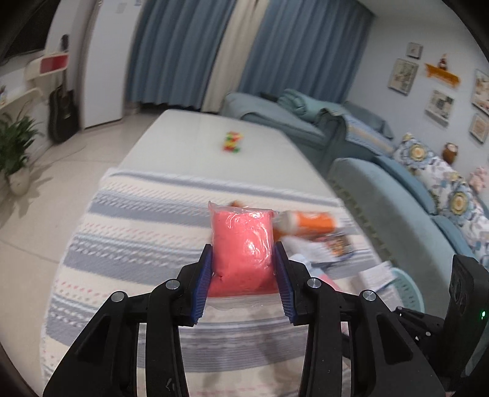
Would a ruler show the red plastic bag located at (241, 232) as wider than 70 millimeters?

nope

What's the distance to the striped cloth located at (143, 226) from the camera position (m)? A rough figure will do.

approx. 0.30 meters

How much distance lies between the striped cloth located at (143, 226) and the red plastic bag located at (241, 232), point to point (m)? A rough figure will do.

approx. 0.26 meters

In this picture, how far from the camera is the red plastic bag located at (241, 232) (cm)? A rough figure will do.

approx. 11 centimeters

